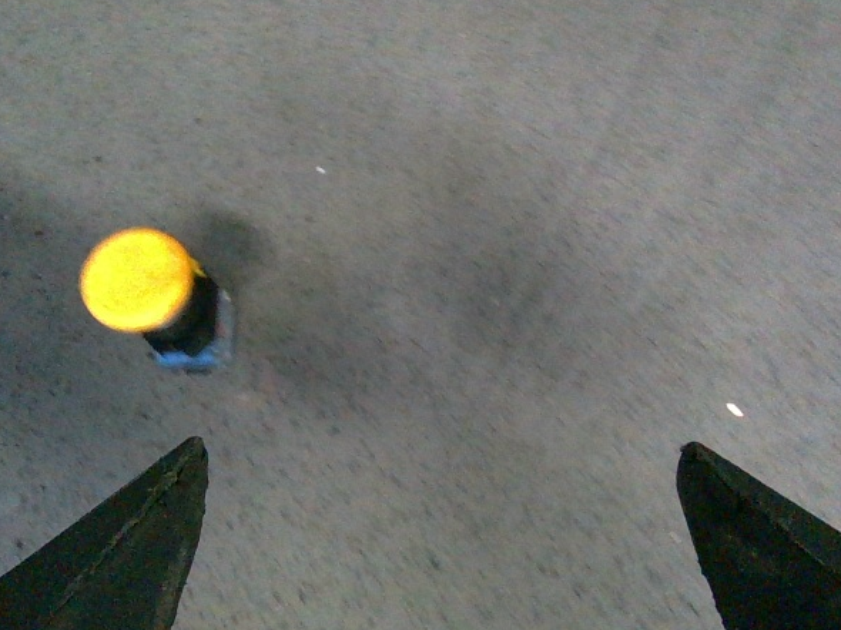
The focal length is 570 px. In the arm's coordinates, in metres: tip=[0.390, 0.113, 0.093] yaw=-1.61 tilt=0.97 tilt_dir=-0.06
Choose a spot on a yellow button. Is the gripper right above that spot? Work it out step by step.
Yellow button: pixel (137, 272)
Spot straight below the gripper: (403, 536)
Error right in the image ≈ -0.091 m
Error up in the image ≈ 0.072 m
Image right, in the arm's axes = (cos(yaw), sin(yaw)) = (cos(-1.61), sin(-1.61)) = (-0.039, -0.999)
Image up, in the arm's axes = (-sin(yaw), cos(yaw)) = (0.999, -0.039)
Move = error right * image right + error up * image up = -0.091 * (-0.039, -0.999) + 0.072 * (0.999, -0.039) = (0.075, 0.088) m
New position = tip + move = (0.390, 0.113) + (0.075, 0.088) = (0.465, 0.201) m
Distance to move = sqrt(0.075^2 + 0.088^2) = 0.116 m
Lined up (within 0.02 m)? 0.116 >= 0.02, so no
